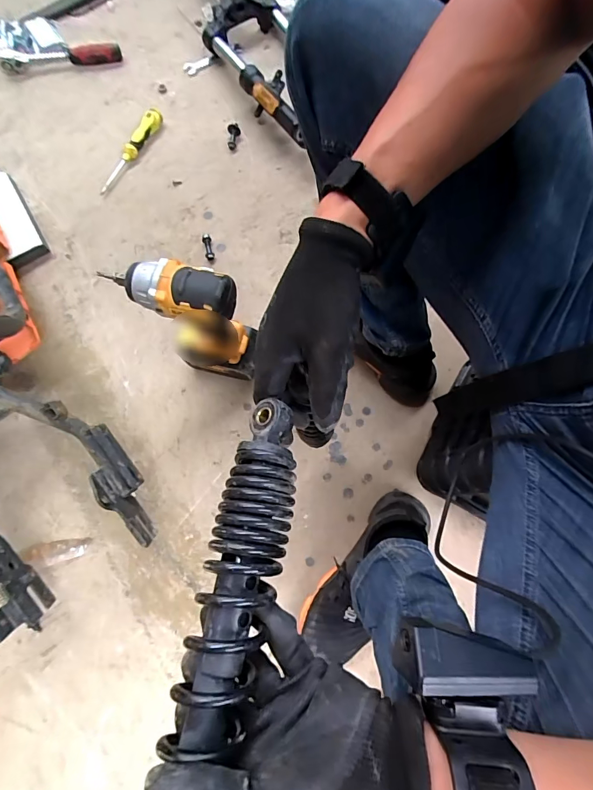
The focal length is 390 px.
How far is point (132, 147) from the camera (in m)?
0.77
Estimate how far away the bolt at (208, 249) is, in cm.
73.6
